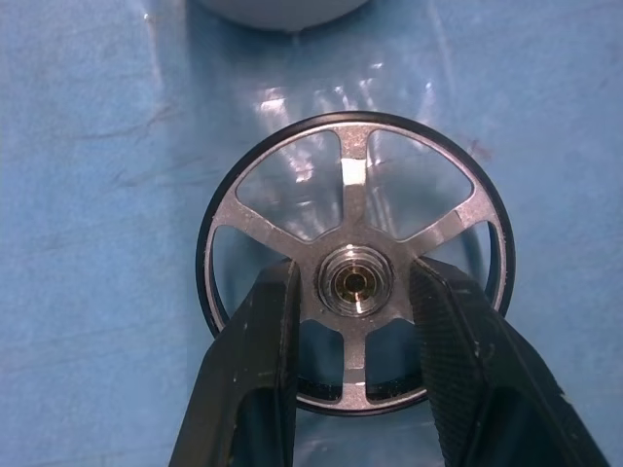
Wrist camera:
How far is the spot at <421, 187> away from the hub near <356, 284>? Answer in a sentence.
The vector from the spot at <421, 187> to the hub near <356, 284> has a length of 0.043 meters.
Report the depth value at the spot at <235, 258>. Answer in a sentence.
From the viewpoint of this photo, the spot at <235, 258> is 0.125 meters away.
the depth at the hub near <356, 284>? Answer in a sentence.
The distance from the camera to the hub near <356, 284> is 0.099 meters.
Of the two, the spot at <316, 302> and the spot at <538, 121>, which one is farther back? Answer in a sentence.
Of the spot at <316, 302> and the spot at <538, 121>, the more remote from the camera is the spot at <538, 121>.
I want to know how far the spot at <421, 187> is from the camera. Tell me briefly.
The spot at <421, 187> sits 0.122 meters from the camera.
